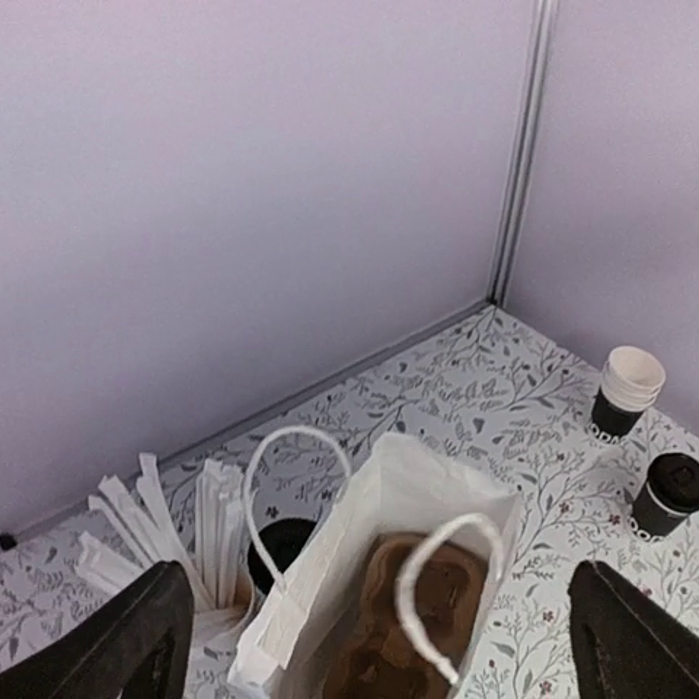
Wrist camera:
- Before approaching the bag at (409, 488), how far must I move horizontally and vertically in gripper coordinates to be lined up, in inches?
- 0.9 in right; 7.0 in down
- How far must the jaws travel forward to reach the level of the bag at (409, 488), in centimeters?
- approx. 22.9 cm
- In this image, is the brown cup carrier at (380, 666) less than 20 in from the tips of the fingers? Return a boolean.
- true
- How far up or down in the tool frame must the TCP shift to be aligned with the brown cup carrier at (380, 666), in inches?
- 14.2 in down
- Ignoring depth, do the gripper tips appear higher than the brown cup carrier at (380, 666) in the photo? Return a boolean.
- true
